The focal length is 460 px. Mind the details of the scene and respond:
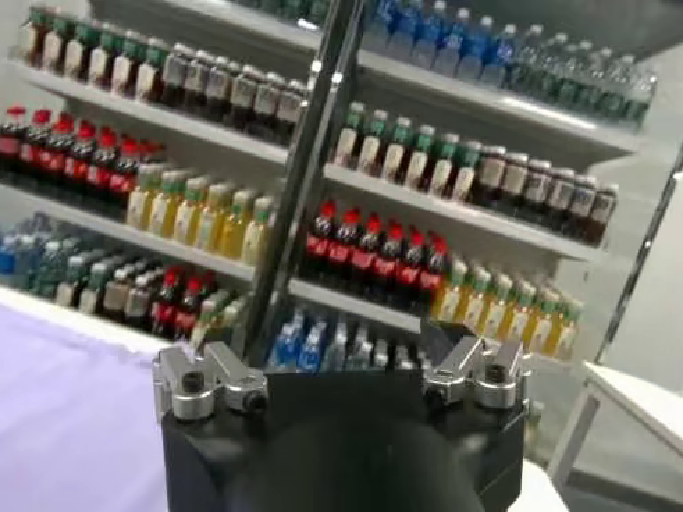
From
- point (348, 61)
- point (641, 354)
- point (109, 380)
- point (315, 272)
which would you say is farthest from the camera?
point (641, 354)

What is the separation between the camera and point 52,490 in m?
0.327

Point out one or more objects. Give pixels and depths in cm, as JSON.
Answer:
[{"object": "lavender fabric", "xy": [7, 402], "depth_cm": 39.9}]

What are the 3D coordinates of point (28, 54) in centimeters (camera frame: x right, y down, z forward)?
(-92.2, -59.1, 136.2)

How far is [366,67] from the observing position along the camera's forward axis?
1314mm

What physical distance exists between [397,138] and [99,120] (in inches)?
43.01

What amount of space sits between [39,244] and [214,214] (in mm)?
561

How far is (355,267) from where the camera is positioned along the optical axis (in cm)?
138.9

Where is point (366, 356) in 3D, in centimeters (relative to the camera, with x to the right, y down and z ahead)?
(7.6, 30.4, 138.8)

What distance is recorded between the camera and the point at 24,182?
1405 millimetres

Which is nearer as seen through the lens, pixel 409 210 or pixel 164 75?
pixel 164 75

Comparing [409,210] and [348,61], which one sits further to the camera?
[409,210]

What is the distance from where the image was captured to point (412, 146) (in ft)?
4.471

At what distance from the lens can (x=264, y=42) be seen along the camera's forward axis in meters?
1.433

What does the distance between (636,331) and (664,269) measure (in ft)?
0.934

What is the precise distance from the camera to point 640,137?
1307 mm

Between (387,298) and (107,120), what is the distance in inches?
46.58

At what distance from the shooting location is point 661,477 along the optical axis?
2.067 meters
